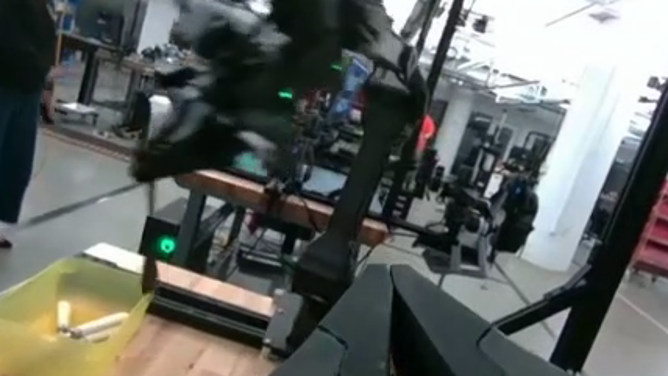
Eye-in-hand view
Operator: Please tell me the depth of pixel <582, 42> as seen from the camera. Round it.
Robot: Around 499 centimetres.
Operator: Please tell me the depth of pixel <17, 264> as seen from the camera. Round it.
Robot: Around 254 centimetres.
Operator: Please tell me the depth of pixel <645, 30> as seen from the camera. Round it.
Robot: Around 465 centimetres.
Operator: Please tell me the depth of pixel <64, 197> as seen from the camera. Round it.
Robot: Around 361 centimetres.
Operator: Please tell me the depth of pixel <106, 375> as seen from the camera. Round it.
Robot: Around 57 centimetres.
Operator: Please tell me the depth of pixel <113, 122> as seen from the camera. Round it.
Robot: Around 552 centimetres.
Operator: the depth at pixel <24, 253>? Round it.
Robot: Around 266 centimetres.
